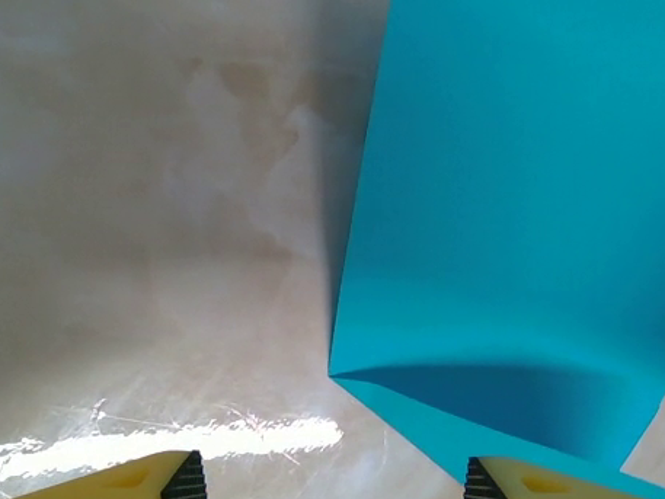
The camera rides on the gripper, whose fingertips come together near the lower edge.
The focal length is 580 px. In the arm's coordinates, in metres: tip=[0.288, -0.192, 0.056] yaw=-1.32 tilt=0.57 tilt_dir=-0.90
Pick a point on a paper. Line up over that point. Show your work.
Paper: pixel (588, 136)
Where the gripper would land: (239, 385)
Offset right in the image ≈ 0.060 m
Offset up in the image ≈ 0.056 m
Image right, in the arm's axes = (cos(yaw), sin(yaw)) = (cos(-1.32), sin(-1.32)) = (0.248, -0.969)
Image up, in the arm's axes = (-sin(yaw), cos(yaw)) = (0.969, 0.248)
Move = offset right × image right + offset up × image up = 0.060 × (0.248, -0.969) + 0.056 × (0.969, 0.248) = (0.069, -0.044) m
New position = tip + move = (0.288, -0.192) + (0.069, -0.044) = (0.357, -0.236) m
Distance to move = √(0.069² + (-0.044)²) = 0.082 m
Lined up before moving (within 0.02 m)? 0.082 ≥ 0.02, so no
